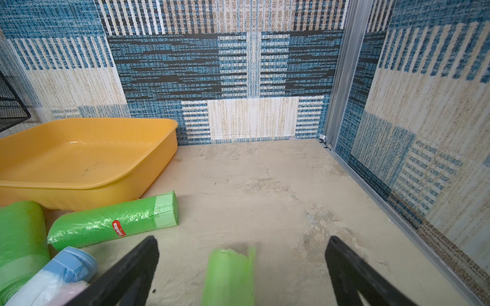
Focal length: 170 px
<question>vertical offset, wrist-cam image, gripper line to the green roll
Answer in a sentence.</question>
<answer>Shift 8.4 centimeters down to line up.</answer>
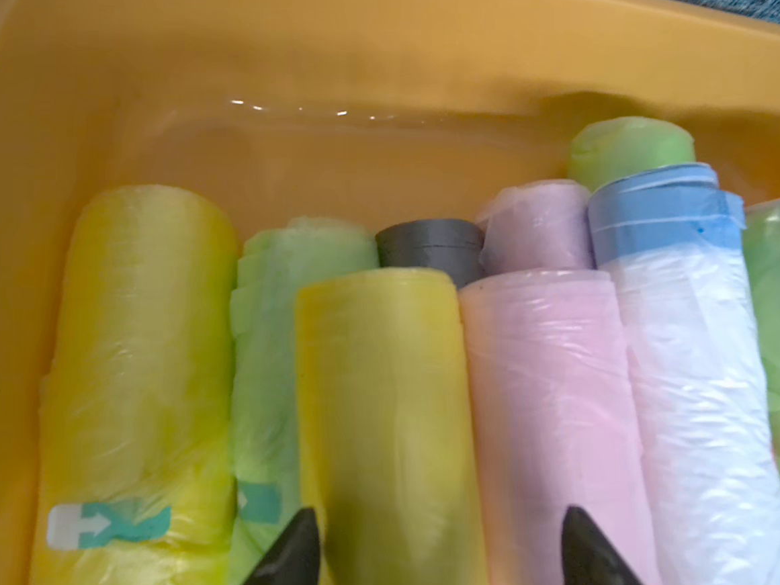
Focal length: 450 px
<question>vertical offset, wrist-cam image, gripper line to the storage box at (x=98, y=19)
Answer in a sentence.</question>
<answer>Shift 9.0 centimeters up to line up.</answer>
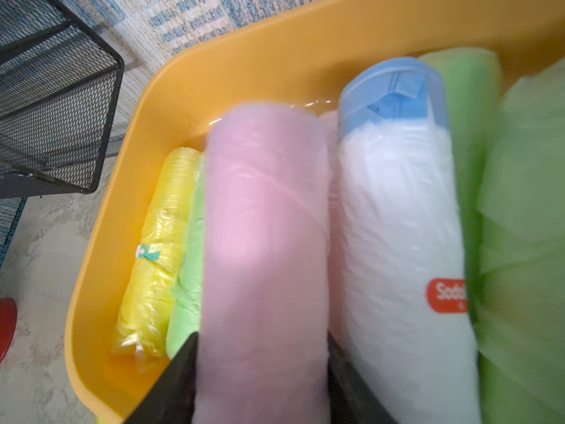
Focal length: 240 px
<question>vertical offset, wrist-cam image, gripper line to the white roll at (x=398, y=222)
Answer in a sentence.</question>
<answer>Shift 4.8 centimeters up to line up.</answer>
